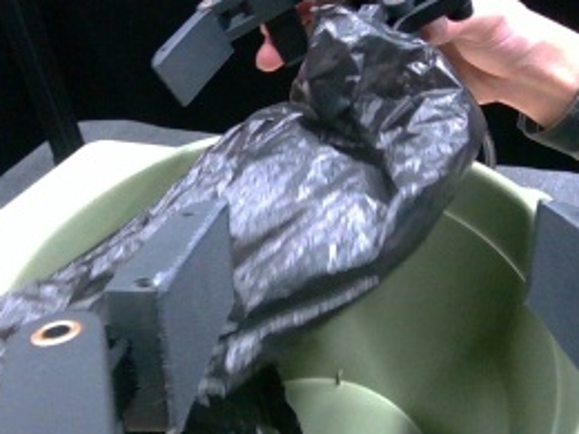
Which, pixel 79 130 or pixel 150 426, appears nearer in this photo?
pixel 150 426

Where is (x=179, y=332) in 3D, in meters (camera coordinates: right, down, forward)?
(-0.016, 0.017, 0.075)

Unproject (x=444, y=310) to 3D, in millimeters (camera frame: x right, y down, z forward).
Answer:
(88, 53, 270)

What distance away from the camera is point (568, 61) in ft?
0.85

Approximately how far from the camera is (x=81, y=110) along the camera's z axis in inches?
69.30

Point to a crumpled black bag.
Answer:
(335, 188)

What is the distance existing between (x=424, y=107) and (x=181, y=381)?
118mm

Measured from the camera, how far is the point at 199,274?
8.3cm

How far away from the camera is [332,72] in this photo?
6.44 inches

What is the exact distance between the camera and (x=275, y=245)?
0.489ft

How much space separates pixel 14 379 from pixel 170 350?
2.0 cm

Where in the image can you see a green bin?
[446, 308]

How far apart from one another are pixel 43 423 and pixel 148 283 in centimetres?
2.3

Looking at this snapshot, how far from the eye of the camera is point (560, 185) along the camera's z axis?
63.87 inches

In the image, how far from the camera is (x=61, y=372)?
0.190 feet

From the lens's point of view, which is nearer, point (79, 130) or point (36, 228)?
point (36, 228)

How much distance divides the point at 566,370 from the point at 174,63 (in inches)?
7.91

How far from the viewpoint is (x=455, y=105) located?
0.505 ft

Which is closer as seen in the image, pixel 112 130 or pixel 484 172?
pixel 484 172
